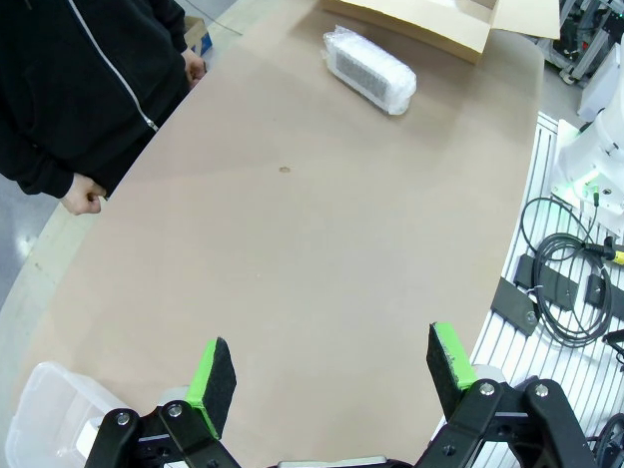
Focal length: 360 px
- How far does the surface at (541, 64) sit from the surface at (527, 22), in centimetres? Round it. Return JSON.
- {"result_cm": 17}
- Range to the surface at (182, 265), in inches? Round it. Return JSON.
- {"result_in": 19}
